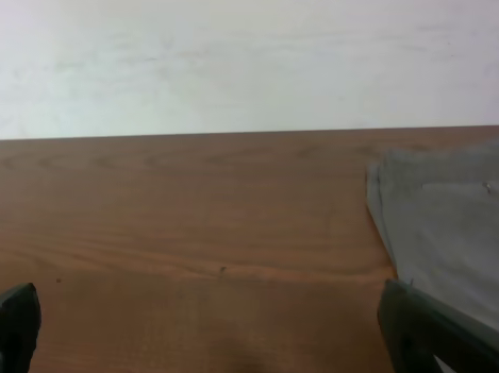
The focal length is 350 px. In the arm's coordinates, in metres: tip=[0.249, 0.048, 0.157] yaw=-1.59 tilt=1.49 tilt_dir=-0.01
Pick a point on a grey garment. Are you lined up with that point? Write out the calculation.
Grey garment: at (459, 200)
Going straight down, the gripper lands: below the picture
Error right in the picture ≈ 0.256 m
Error up in the picture ≈ 0.255 m
Picture right, in the arm's axes = (cos(yaw), sin(yaw)) = (cos(-1.59), sin(-1.59)) = (-0.019, -1.000)
Picture up, in the arm's axes = (-sin(yaw), cos(yaw)) = (1.000, -0.019)
Move = error right × picture right + error up × picture up = 0.256 × (-0.019, -1.000) + 0.255 × (1.000, -0.019) = (0.250, -0.261) m
New position = tip + move = (0.249, 0.048) + (0.250, -0.261) = (0.499, -0.213) m
Length of the move = √(0.250² + (-0.261)²) = 0.361 m
Lined up (within 0.02 m)? 0.361 ≥ 0.02, so no
